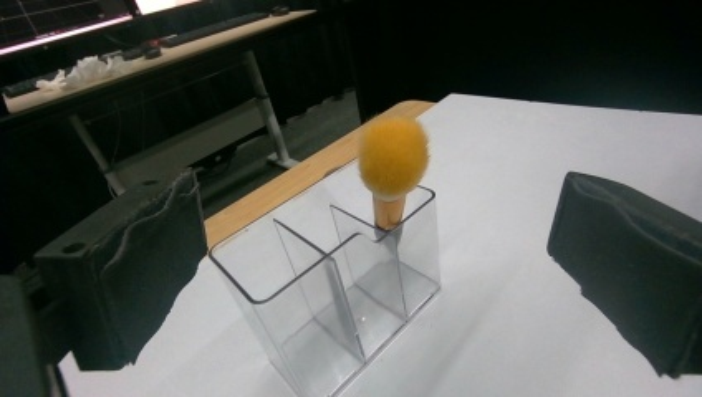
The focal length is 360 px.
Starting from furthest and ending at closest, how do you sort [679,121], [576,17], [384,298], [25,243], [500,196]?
[25,243] → [576,17] → [679,121] → [500,196] → [384,298]

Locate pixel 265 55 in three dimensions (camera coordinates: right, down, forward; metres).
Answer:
(-0.494, -0.843, 2.114)

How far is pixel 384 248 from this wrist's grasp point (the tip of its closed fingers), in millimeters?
94

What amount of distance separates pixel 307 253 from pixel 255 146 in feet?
6.975

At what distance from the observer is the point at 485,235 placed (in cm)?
30.6

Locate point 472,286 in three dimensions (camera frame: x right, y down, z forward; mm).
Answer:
(92, 66, 266)

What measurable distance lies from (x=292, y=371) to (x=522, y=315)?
155 millimetres

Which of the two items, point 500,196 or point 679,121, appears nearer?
point 500,196

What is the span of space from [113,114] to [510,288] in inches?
70.44

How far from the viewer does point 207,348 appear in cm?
26.5

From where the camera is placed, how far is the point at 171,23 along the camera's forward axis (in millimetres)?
1572

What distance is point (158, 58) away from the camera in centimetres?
107.9

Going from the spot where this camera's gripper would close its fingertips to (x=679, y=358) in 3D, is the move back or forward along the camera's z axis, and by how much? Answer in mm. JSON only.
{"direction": "back", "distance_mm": 51}

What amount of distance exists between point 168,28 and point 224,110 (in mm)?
485

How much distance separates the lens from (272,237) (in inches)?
8.47

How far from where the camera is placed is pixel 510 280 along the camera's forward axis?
0.864 feet

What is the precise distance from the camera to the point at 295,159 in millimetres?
1967

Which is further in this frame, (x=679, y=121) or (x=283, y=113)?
(x=283, y=113)

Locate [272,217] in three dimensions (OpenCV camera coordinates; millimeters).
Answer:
(-46, 12, 216)

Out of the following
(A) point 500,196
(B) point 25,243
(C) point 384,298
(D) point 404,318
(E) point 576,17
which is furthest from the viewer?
(B) point 25,243

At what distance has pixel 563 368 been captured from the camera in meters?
0.205

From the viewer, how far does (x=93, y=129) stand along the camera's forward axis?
4.925 feet

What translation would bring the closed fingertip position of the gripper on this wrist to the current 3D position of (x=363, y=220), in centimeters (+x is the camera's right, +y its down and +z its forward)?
(-0.2, 0.8, 11.2)

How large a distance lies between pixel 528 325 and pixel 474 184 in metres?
0.172

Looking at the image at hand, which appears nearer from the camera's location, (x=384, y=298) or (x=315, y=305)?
(x=315, y=305)

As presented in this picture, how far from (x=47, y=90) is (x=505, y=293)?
1.249m

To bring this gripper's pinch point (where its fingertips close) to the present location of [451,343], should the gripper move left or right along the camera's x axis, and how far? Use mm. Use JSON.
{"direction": "right", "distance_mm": 55}
